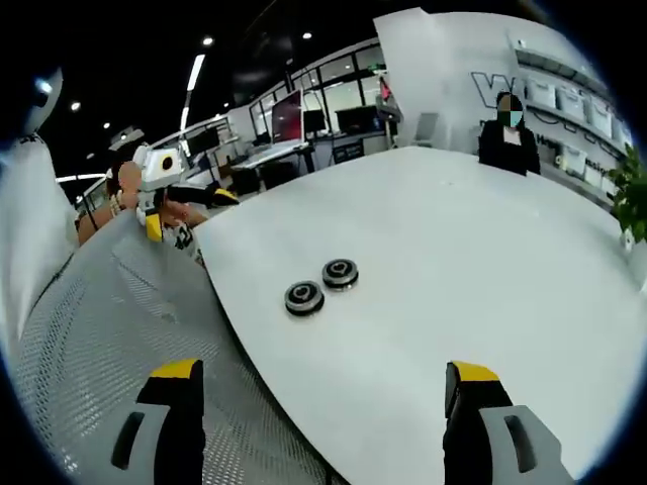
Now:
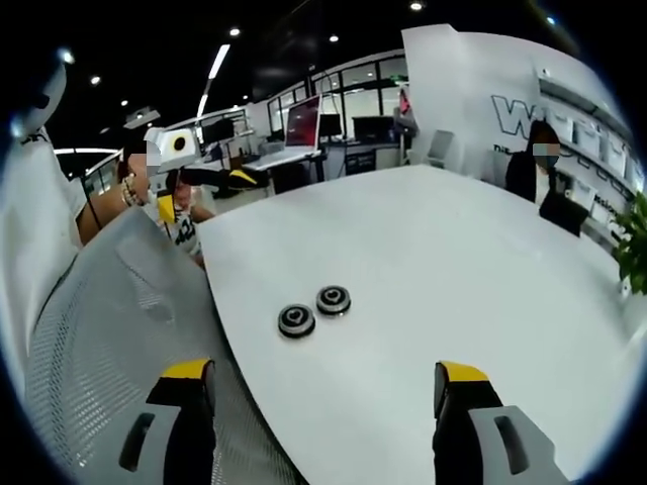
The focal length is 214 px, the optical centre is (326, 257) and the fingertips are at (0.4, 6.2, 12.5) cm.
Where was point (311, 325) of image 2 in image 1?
[319, 301]
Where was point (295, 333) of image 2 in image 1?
[303, 310]
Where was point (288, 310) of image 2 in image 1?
[294, 288]
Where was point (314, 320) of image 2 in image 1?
[323, 295]
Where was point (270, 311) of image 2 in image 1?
[275, 291]
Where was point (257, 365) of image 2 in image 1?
[266, 347]
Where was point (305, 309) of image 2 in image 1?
[312, 285]
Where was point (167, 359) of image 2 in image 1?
[171, 349]
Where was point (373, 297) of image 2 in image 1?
[379, 267]
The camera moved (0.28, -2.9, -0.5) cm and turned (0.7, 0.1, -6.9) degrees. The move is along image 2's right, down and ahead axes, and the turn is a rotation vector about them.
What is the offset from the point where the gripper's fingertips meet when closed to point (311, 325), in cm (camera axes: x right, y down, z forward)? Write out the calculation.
Match in image 1: (319, 301)
Lens distortion: too large to triangulate
Depth: about 23.2 cm
Right of the camera: about -1.7 cm
Down from the camera: about 7.7 cm
Offset = (right, down, depth) - fingertips = (-1.7, 7.7, 23.2) - (0.4, 6.2, 12.5) = (-2.1, 1.5, 10.7) cm
If I closed now, would that point be between the fingertips? no
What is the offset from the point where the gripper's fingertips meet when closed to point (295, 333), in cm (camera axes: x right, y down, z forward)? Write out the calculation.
Match in image 1: (303, 310)
Lens distortion: too large to triangulate
Depth: about 22.6 cm
Right of the camera: about -3.4 cm
Down from the camera: about 8.5 cm
Offset = (right, down, depth) - fingertips = (-3.4, 8.5, 22.6) - (0.4, 6.2, 12.5) = (-3.8, 2.3, 10.1) cm
If I closed now, would that point be between the fingertips? no
